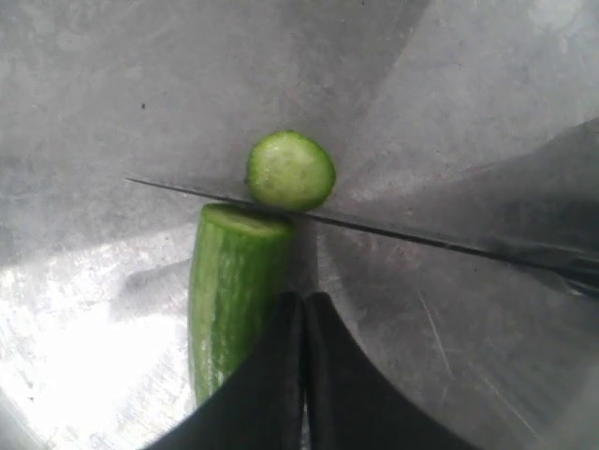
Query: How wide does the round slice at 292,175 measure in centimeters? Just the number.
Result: 2.4
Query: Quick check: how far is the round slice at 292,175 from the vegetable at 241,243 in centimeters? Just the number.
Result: 2.4
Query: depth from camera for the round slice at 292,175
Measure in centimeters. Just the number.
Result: 12.0
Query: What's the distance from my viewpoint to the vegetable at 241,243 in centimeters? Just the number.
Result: 10.7
